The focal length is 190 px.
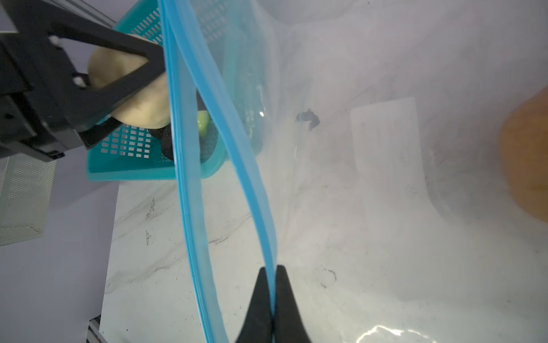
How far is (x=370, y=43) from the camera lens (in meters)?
0.211

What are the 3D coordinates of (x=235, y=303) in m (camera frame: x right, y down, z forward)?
(-0.048, 0.176, 0.263)

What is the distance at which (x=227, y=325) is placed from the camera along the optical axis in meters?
0.265

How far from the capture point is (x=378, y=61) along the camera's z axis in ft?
0.670

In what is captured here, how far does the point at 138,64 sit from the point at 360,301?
0.271 metres

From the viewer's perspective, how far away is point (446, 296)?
156mm

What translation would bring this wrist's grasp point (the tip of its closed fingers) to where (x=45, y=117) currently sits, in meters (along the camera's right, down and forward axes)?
(-0.118, -0.074, 0.007)

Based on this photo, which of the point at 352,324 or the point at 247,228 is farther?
the point at 247,228

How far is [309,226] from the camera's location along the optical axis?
0.222 m

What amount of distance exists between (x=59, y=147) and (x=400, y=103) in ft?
0.898

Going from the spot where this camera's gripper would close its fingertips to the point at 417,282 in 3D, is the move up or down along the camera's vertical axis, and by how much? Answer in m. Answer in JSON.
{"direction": "down", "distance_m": 0.044}

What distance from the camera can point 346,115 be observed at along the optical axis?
0.215 metres

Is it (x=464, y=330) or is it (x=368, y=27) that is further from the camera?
(x=368, y=27)

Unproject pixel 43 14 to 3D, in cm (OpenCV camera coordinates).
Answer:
(-12.1, -7.6, 10.2)

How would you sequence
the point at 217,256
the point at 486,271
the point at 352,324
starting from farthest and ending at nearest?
the point at 217,256 > the point at 352,324 > the point at 486,271

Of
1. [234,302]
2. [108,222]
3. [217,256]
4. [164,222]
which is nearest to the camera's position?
[234,302]

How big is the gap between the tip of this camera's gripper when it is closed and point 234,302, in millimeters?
217

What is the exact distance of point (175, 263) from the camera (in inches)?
13.50

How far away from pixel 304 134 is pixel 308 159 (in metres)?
0.030

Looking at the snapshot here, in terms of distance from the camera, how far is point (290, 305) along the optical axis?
6.8 cm

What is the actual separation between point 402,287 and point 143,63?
275 millimetres

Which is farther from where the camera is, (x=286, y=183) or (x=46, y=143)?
(x=286, y=183)

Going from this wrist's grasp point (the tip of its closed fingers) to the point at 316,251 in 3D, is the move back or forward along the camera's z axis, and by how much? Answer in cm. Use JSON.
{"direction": "forward", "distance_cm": 12.0}

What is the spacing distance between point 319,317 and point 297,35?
1.058ft

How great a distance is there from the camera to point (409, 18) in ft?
0.635

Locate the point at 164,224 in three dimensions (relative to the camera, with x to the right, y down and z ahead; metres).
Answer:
(-0.207, 0.107, 0.376)

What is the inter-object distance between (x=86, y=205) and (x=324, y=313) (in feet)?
1.990
